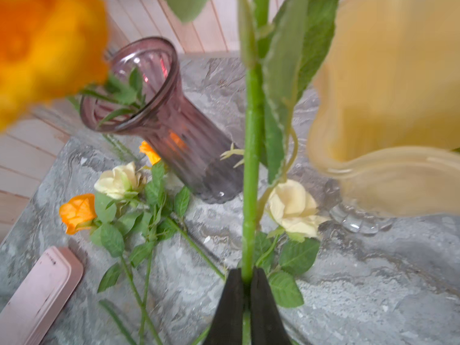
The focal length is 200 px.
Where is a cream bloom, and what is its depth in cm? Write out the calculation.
Pixel: (291, 202)
Edges: (280, 225), (312, 197)
Span in the image = √((312 - 280)² + (225 - 197)²) = 43 px
True span ≈ 5.1 cm
Depth = focal length × true span / span in the image = 200 × 5.1 / 43 = 23.7 cm
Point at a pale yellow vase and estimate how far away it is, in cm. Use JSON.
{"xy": [429, 40], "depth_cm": 13.0}
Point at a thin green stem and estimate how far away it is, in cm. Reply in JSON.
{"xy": [149, 265], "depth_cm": 33.1}
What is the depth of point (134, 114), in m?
0.16
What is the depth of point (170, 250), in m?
0.33
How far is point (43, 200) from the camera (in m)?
0.47
